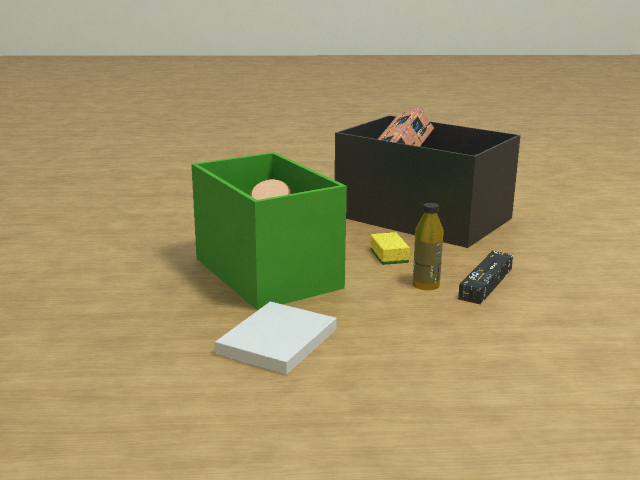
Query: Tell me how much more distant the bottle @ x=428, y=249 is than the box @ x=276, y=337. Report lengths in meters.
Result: Approximately 0.21 metres
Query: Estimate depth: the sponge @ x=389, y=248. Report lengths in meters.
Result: Approximately 1.69 metres
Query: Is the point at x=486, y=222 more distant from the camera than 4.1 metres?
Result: No
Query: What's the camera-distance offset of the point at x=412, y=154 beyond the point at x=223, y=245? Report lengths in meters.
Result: Approximately 0.24 metres
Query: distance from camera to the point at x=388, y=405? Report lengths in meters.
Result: Approximately 1.19 metres
